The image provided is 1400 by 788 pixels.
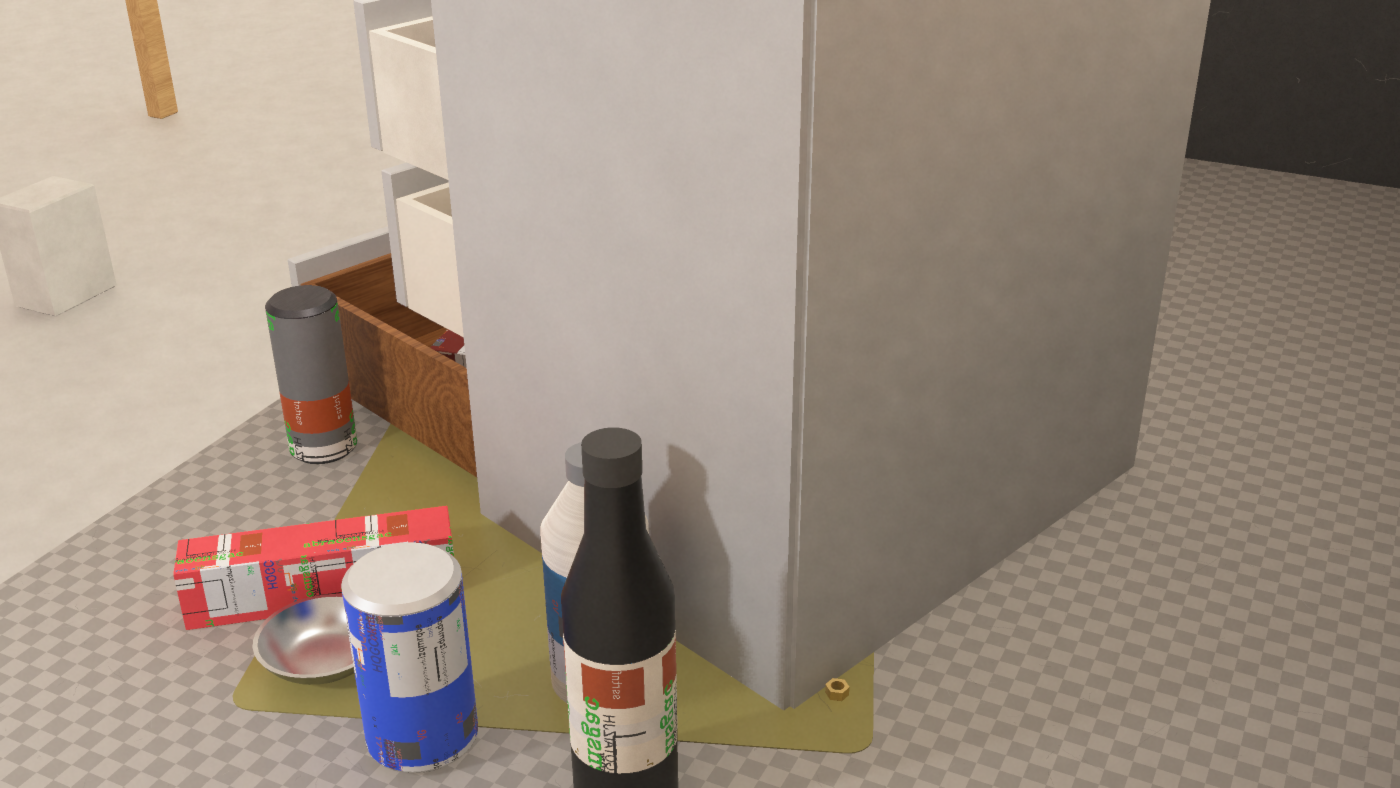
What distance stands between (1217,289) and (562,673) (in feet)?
2.732

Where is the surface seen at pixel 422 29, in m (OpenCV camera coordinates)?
(-0.193, -0.254, 1.007)

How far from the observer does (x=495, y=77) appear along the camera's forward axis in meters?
0.869

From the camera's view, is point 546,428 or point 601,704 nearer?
point 601,704

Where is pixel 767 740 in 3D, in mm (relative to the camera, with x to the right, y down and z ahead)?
(40, 206, 862)

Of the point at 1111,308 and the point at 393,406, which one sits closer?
the point at 1111,308

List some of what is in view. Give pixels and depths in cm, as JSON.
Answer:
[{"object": "bottle", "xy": [619, 630], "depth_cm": 73.7}, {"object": "can", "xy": [411, 656], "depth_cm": 79.4}]

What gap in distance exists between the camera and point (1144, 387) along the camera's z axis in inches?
42.86

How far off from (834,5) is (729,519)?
1.027 ft

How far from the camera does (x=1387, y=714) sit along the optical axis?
2.886ft

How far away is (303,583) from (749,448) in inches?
13.23

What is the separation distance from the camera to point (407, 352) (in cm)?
110.7

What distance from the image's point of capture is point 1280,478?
1.111m

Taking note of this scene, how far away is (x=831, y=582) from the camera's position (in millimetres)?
865

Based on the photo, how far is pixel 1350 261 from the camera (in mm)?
1462

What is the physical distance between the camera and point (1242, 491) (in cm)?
109.5

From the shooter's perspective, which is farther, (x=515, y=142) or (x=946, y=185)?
(x=515, y=142)

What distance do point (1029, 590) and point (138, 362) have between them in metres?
2.093
